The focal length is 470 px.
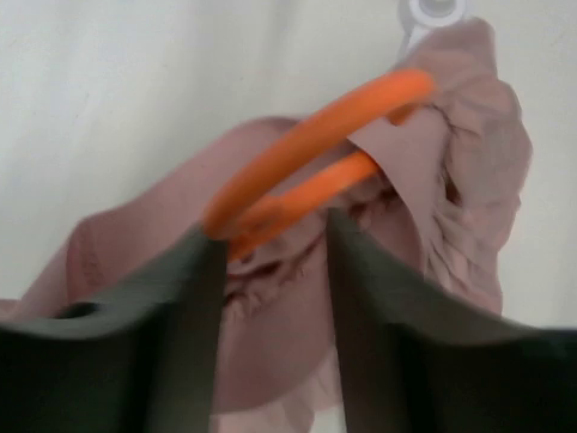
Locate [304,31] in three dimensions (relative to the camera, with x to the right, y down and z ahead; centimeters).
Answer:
(1.8, -21.3, 54.2)

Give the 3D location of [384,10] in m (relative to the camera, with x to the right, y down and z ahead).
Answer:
(0.111, -0.240, 0.551)

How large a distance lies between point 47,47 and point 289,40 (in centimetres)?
28.3

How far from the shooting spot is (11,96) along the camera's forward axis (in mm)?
522

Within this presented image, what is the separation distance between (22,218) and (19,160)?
6.7 cm

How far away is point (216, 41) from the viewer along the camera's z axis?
0.54m

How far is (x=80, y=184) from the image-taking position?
1.566 ft

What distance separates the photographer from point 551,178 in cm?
46.4

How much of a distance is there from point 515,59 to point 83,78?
477 mm

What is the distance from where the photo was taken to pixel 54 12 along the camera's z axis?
56.6 centimetres

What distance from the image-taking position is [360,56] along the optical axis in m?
0.53

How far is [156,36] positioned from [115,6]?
0.242ft

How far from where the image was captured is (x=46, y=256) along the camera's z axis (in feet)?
1.47

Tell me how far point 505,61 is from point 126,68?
41.7cm

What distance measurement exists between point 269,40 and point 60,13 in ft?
0.85

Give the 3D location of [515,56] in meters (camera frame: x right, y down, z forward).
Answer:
(0.246, -0.174, 0.520)

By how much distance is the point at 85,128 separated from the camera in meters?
0.50

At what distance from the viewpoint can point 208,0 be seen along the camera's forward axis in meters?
0.56
